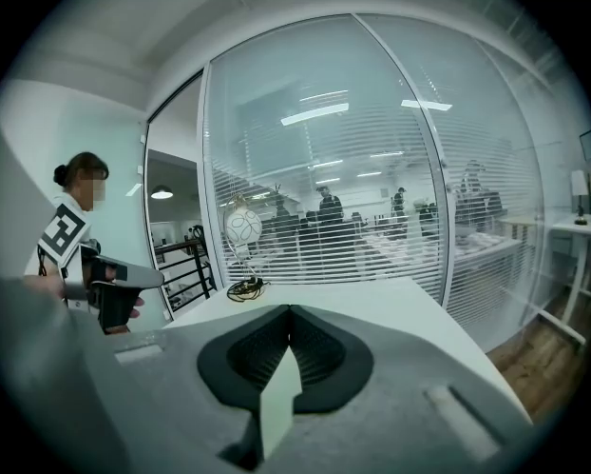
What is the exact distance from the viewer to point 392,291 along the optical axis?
1.298 feet

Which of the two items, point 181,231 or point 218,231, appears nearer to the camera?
point 218,231

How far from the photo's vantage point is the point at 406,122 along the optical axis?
0.387 m

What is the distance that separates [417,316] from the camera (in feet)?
0.877

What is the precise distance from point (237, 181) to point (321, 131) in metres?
0.424

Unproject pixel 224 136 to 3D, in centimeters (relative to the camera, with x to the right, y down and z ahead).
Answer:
(-35.7, -50.7, 59.3)

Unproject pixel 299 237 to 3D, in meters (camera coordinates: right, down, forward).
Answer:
(0.017, 0.002, 0.572)

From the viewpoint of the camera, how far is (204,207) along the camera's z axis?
0.642 m

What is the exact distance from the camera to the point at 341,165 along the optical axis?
49.3cm

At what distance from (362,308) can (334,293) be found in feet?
0.388

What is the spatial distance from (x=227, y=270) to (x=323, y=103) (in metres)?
0.895

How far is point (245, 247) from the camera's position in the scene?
645 millimetres

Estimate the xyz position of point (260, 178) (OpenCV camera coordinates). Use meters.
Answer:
(-0.149, -0.251, 0.581)

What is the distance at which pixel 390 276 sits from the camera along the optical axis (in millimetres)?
490

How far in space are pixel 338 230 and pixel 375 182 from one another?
228 millimetres

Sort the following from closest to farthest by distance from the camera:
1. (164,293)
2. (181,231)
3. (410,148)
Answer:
(410,148) → (164,293) → (181,231)

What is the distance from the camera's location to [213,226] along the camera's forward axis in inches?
26.00

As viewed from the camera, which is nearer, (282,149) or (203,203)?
(282,149)

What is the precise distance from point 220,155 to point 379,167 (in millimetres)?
718

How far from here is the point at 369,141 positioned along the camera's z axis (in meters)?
0.448

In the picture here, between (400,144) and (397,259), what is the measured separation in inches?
17.32

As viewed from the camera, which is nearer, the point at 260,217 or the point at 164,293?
the point at 260,217

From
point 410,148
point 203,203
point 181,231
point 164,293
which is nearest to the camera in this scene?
point 410,148
